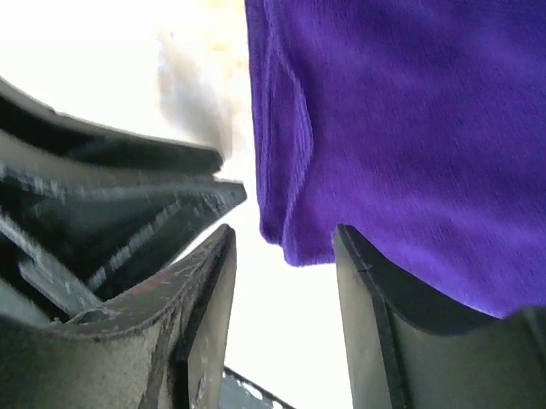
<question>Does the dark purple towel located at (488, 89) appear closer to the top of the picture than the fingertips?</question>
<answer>yep</answer>
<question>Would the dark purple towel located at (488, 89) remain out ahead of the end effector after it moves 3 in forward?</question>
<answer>nope</answer>
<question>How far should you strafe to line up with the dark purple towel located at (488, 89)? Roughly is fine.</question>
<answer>7 cm to the right</answer>
